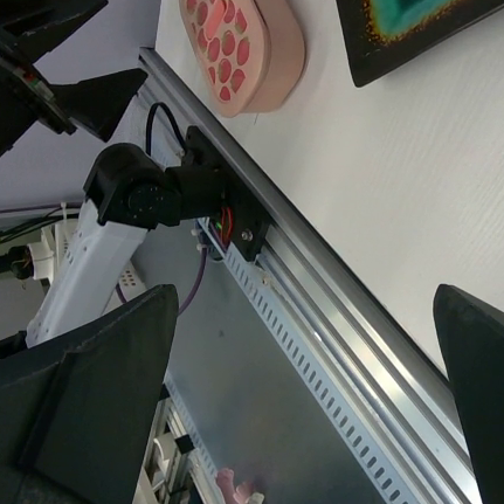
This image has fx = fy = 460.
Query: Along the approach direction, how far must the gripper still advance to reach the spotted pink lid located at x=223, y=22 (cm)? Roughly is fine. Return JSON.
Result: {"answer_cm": 34}
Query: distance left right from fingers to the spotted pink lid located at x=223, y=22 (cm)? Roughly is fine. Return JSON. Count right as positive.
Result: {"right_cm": -8}
